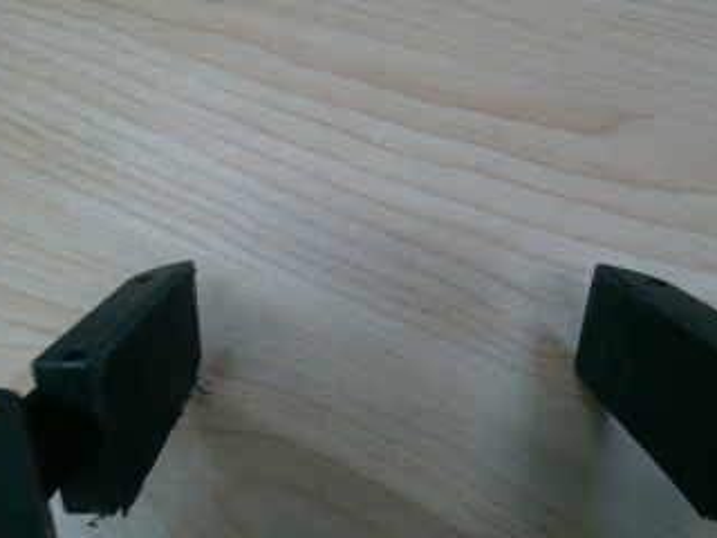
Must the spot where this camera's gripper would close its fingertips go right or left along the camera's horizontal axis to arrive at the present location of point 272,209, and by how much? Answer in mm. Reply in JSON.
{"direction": "left", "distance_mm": 26}

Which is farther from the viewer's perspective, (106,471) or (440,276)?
(440,276)

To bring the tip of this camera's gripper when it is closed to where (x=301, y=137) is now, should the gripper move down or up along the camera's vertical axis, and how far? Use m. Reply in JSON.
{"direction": "up", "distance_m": 0.042}

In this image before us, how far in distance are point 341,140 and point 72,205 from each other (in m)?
0.072

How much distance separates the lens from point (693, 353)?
6.7 centimetres

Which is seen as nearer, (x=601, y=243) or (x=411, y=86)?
(x=601, y=243)

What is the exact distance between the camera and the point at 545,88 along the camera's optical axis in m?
0.142

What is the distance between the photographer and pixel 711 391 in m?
0.064

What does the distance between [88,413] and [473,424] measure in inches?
2.73

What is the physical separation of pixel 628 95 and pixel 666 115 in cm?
1.1

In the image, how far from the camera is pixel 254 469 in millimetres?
93

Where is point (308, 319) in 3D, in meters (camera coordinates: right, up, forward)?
(-0.011, -0.011, 0.108)

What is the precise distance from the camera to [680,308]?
72mm

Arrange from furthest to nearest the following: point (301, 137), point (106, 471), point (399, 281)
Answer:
point (301, 137) > point (399, 281) > point (106, 471)

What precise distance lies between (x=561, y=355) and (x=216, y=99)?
0.114 meters

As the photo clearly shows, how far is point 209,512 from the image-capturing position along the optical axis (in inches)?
3.54

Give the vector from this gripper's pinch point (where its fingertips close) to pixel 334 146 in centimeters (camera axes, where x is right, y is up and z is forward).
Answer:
(-1.1, 3.9, 1.9)

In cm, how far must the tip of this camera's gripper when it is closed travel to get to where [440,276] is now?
1.5

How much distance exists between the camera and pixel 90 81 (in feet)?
0.474

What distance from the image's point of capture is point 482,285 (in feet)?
0.367

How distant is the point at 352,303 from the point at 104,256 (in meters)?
0.062

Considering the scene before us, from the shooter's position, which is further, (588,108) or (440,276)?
(588,108)

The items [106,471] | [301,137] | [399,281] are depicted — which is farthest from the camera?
[301,137]

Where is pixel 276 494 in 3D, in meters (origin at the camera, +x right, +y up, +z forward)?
(-0.016, -0.043, 0.091)

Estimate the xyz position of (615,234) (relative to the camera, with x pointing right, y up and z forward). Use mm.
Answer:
(61, 8, 118)

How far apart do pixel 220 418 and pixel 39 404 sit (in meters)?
0.042

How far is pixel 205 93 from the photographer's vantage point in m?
0.142
